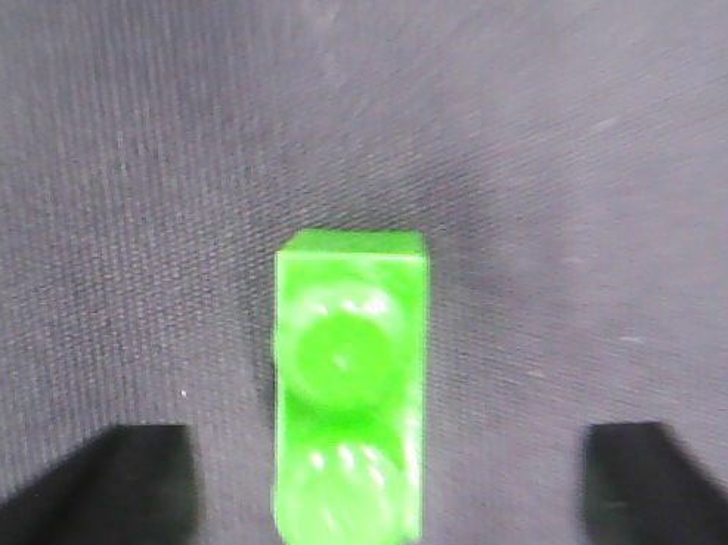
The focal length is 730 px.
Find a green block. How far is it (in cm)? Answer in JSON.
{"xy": [350, 325], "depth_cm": 13.8}
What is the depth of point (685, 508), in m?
0.084
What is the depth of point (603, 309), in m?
0.185
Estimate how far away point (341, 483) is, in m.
0.142
